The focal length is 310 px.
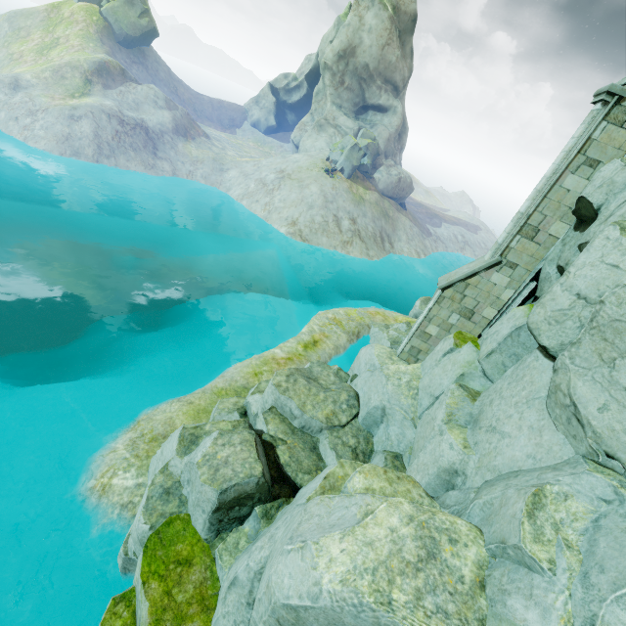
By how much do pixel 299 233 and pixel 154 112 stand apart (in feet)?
80.6

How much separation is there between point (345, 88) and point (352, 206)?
776 inches

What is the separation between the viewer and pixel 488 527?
498cm

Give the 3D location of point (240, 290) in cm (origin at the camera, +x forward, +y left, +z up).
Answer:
(3033, 706, 213)

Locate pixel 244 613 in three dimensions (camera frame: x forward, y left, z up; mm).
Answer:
(6320, 1392, -6073)

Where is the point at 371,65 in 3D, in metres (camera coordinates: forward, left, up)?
(43.16, -8.02, 34.19)

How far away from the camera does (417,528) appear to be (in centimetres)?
481

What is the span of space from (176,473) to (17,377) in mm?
13585

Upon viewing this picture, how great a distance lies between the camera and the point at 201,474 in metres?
7.89

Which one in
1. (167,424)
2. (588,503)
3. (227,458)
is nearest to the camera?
(588,503)

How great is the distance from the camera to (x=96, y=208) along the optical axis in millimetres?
29750

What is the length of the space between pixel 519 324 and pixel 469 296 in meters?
3.29

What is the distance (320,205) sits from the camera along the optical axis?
121 ft

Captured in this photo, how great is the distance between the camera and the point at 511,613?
4039 millimetres

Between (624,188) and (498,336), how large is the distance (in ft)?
13.7

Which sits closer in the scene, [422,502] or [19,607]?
[422,502]

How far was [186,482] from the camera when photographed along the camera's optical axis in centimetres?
859

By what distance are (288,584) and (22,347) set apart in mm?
22793

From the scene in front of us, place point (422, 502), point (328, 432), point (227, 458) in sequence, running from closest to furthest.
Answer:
1. point (422, 502)
2. point (227, 458)
3. point (328, 432)

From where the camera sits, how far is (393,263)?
41531 mm

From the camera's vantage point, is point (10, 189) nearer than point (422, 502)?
No

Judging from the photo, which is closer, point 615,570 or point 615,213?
point 615,570

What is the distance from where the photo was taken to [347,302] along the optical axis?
29016mm
